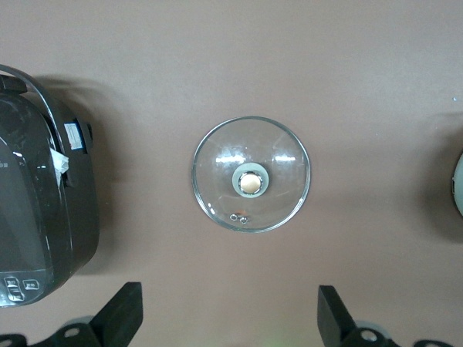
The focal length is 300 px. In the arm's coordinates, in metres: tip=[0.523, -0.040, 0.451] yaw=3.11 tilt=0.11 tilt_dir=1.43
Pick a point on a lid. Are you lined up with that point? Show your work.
Lid: pixel (251, 167)
Spot straight below the gripper: (246, 181)
Offset right in the image ~ 0.009 m
Offset up in the image ~ 0.022 m
Image right, in the arm's axes = (cos(yaw), sin(yaw)) = (cos(3.11), sin(3.11)) = (-1.000, 0.032)
Image up, in the arm's axes = (-sin(yaw), cos(yaw)) = (-0.032, -1.000)
Move = offset right * image right + offset up * image up = 0.009 * (-1.000, 0.032) + 0.022 * (-0.032, -1.000) = (-0.010, -0.022) m
New position = tip + move = (0.523, -0.040) + (-0.010, -0.022) = (0.513, -0.062) m
Distance to move = sqrt((-0.010)**2 + (-0.022)**2) = 0.024 m
Lined up (within 0.02 m)? 0.024 >= 0.02, so no
